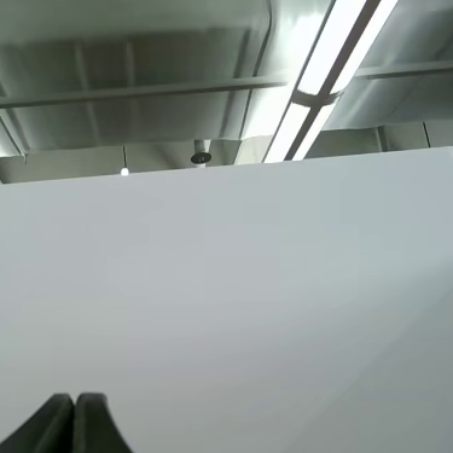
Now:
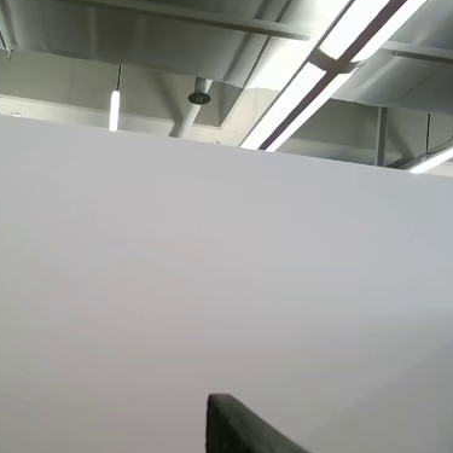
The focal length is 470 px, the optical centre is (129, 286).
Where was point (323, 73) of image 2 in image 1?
[307, 109]
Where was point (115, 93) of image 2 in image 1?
[124, 170]
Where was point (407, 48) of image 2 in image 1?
[380, 71]
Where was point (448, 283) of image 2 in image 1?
[435, 237]
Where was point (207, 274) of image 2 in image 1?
[223, 271]
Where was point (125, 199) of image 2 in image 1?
[143, 226]
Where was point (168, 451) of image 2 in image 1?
[223, 425]
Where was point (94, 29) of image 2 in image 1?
[95, 120]
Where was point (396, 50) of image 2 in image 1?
[370, 74]
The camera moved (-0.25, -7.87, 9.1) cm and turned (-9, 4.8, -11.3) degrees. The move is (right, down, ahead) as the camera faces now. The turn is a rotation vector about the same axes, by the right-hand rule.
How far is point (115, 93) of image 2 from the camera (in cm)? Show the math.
In image 1: (124, 170)
Lens distortion: small
With the camera's turn undone = (124, 170) rotated by (9, -4.8, 11.3) degrees = (115, 85)
Parallax in y = 85 - 93 = -8 px, too small to triangulate
Depth ≈ 286.3 cm
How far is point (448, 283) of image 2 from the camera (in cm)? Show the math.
In image 1: (435, 237)
Lens distortion: small
With the camera's turn undone = (435, 237) rotated by (9, -4.8, 11.3) degrees = (397, 221)
Parallax in y = 221 - 283 = -62 px
Pixels from centre = 221 - 286 = -65 px
Depth = (focal length · move down - pixels from centre · move ahead) / parallax = (470 · (-7.87) - (-65) · 9.1) / (-62) = (-3698.9 - (-591.5)) / (-62) = -3107.4 / (-62) = 50.1 cm
